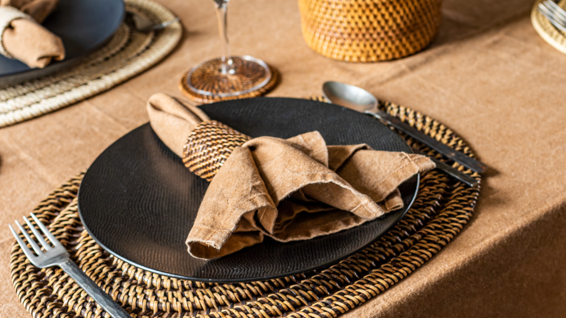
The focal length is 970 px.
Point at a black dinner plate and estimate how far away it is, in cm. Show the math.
Position in the image: (171, 195)
Edges: (80, 216), (417, 177)
Apparent size = √((417 - 80)² + (216 - 177)²) = 339 px
Actual size ≈ 28.0 cm
Distance from the camera = focal length × actual size / apparent size = 970 × 28.0 / 339 = 80.1 cm
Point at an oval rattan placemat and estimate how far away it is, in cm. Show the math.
Position in the image: (231, 304)
Edges: (33, 316), (470, 217)
Apparent size = √((470 - 33)² + (316 - 217)²) = 448 px
Actual size ≈ 34.0 cm
Distance from the camera = focal length × actual size / apparent size = 970 × 34.0 / 448 = 73.6 cm
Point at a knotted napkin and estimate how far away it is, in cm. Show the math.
Position in the image: (277, 180)
Edges: (161, 139), (400, 198)
Apparent size = √((400 - 161)² + (198 - 139)²) = 246 px
Actual size ≈ 19.2 cm
Distance from the camera = focal length × actual size / apparent size = 970 × 19.2 / 246 = 75.7 cm
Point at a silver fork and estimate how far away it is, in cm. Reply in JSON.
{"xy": [83, 281], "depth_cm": 75.0}
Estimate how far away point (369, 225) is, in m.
0.75
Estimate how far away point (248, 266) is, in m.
0.72
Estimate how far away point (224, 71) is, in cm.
105.6
